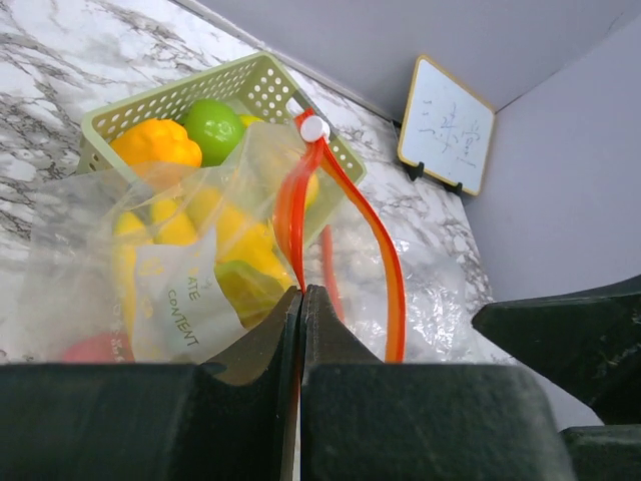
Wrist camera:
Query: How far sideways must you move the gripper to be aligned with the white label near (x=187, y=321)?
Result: Roughly 4.4 cm to the left for the white label near (x=187, y=321).
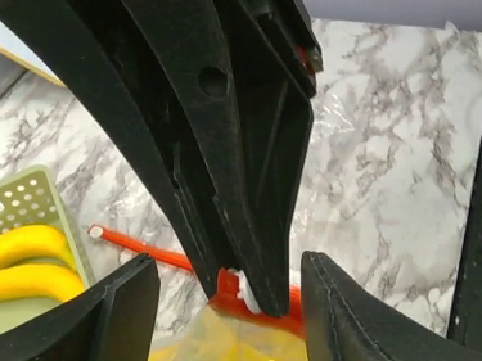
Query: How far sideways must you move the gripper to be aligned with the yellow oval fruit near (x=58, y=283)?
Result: Roughly 18.9 cm to the left for the yellow oval fruit near (x=58, y=283).
